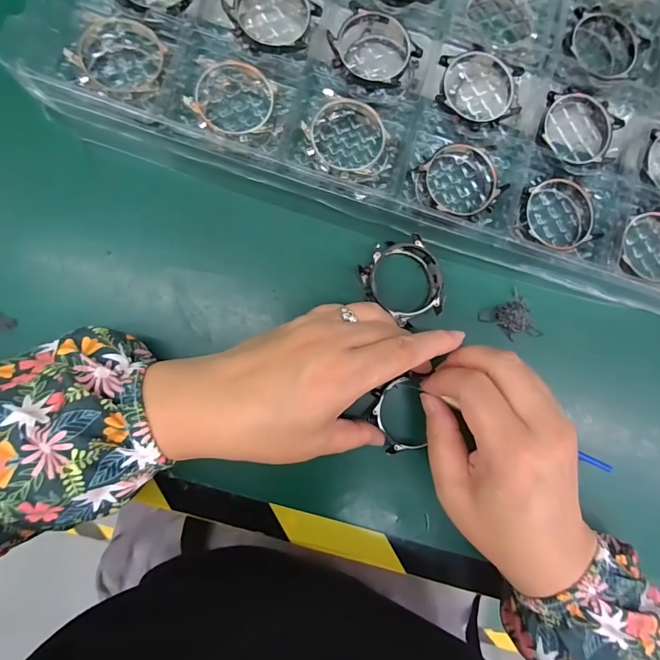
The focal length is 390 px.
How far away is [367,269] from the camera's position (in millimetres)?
242

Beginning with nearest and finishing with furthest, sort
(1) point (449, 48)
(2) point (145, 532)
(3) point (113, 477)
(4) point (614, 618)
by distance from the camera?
(3) point (113, 477)
(4) point (614, 618)
(1) point (449, 48)
(2) point (145, 532)

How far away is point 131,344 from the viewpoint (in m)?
0.220

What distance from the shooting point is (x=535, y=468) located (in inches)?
7.25

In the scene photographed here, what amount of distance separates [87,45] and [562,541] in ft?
1.230

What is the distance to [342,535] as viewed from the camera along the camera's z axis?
252 mm

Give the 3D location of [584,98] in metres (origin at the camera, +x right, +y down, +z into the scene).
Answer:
(0.166, -0.150, 0.251)

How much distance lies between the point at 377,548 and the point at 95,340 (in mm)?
208

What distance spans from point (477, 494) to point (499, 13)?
0.975 ft

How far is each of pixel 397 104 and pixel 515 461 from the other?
8.64 inches

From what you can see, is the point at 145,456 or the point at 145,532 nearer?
the point at 145,456

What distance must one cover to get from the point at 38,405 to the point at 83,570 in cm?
25.6

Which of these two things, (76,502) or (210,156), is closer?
(76,502)

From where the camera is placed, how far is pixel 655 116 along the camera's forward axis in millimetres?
258

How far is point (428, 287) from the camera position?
25.4cm

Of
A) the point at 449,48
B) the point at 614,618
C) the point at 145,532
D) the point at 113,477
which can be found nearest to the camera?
the point at 113,477

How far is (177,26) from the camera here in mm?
230

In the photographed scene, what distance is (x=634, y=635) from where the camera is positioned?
0.656 feet

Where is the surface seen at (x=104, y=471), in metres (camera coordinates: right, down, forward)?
(-0.101, 0.063, 0.176)

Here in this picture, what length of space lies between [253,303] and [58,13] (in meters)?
0.204

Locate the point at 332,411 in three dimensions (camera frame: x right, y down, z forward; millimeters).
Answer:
(1, 40, 193)

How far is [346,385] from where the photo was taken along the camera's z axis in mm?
189
